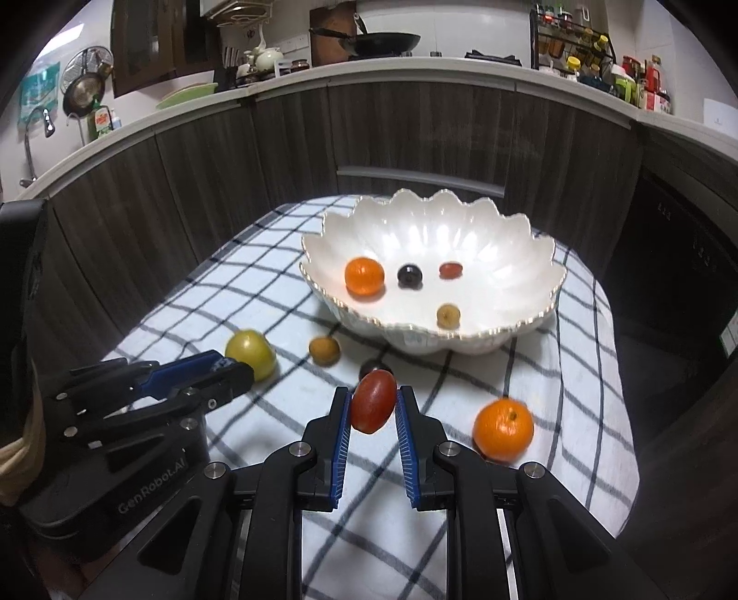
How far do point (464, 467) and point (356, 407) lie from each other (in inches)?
2.17

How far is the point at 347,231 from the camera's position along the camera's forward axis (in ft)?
1.169

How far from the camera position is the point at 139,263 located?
2.215 ft

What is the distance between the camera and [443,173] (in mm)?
783

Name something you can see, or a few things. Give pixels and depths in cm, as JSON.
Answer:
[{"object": "red grape", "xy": [374, 409], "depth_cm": 11.1}, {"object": "orange", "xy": [503, 429], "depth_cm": 16.7}, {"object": "bowl", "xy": [508, 240], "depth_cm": 32.9}]

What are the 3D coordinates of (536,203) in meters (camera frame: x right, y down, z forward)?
(0.495, -0.352, 0.707)

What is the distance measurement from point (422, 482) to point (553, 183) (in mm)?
885

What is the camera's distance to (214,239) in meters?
0.954

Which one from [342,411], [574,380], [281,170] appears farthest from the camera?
[281,170]

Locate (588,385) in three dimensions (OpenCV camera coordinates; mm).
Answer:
(205, 63, 207)

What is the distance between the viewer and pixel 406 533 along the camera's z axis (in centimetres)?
14.8

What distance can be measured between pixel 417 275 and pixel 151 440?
0.285 meters

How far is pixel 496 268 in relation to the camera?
1.082 ft

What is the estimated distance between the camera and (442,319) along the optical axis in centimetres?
26.6

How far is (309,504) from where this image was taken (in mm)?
64

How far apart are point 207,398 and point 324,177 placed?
40.55 inches

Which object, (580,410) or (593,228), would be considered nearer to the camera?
(580,410)

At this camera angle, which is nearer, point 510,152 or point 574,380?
point 574,380
